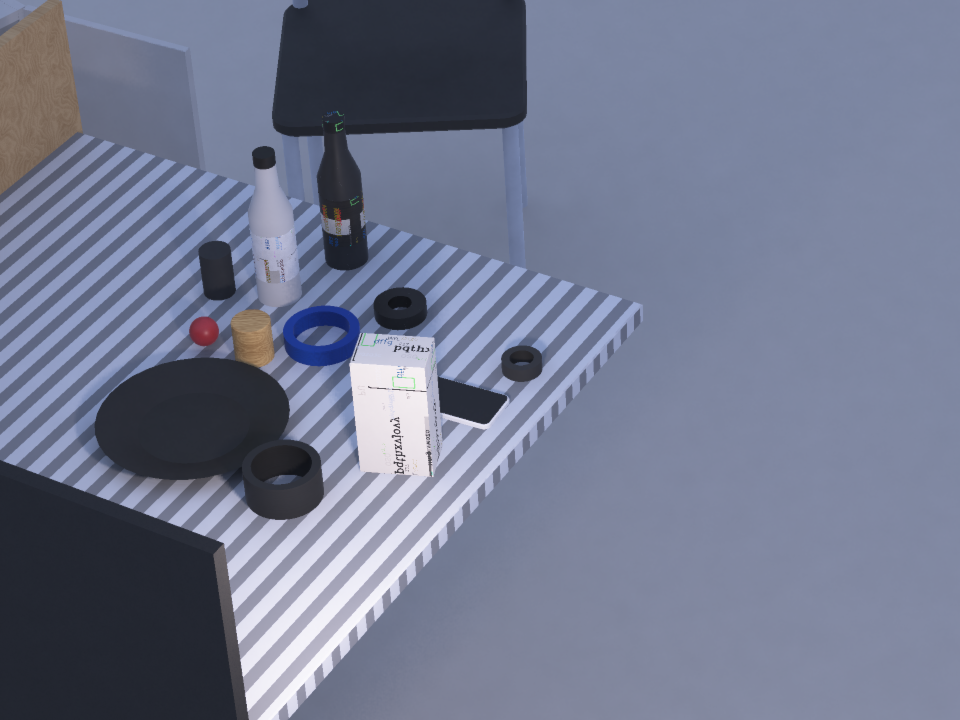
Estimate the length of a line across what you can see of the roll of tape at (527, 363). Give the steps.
True size ≈ 5.1 cm
Opposite edges: (502, 365), (541, 362)
Size in pixels = √((541 - 502)² + (365 - 362)²) = 39 px
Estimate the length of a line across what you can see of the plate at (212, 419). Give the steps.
True size ≈ 24.8 cm
Opposite edges: (96, 419), (288, 419)
Size in pixels = 288 - 96 = 192 px
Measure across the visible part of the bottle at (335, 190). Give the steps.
True size ≈ 5.8 cm
Opposite edges: (318, 192), (361, 188)
Size in pixels = √((361 - 318)² + (192 - 188)²) = 43 px
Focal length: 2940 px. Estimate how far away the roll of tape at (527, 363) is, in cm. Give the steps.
Distance from the camera = focal length × true size / size in pixels = 2940 × 5.1 / 39 = 384.5 cm
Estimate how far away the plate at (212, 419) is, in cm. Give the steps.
Distance from the camera = focal length × true size / size in pixels = 2940 × 24.8 / 192 = 379.8 cm
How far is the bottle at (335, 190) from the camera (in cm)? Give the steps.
Distance from the camera = focal length × true size / size in pixels = 2940 × 5.8 / 43 = 396.6 cm
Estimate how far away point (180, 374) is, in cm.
385.3
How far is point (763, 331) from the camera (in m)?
5.267
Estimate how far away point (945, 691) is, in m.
4.521
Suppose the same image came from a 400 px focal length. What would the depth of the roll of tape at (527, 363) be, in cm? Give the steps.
Distance from the camera = focal length × true size / size in pixels = 400 × 5.1 / 39 = 52.3 cm
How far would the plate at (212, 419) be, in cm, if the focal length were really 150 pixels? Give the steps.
Distance from the camera = focal length × true size / size in pixels = 150 × 24.8 / 192 = 19.4 cm
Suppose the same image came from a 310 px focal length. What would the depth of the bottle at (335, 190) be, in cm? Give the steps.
Distance from the camera = focal length × true size / size in pixels = 310 × 5.8 / 43 = 41.8 cm
